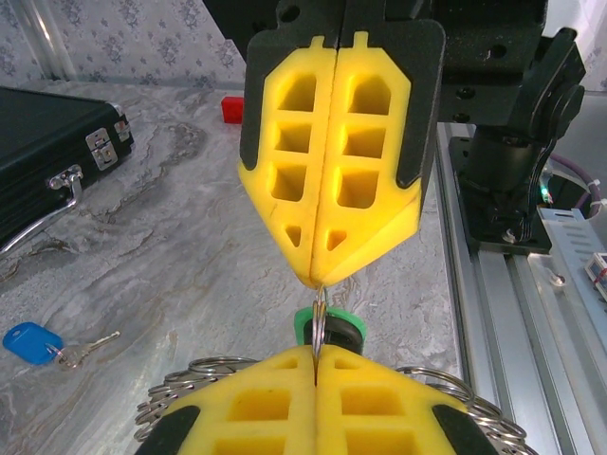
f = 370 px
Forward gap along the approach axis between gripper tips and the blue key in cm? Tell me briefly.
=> Looks like 12.7 centimetres.
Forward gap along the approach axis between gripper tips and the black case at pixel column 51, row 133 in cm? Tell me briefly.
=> Looks like 29.3 centimetres.
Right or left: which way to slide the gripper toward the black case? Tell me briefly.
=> Left!
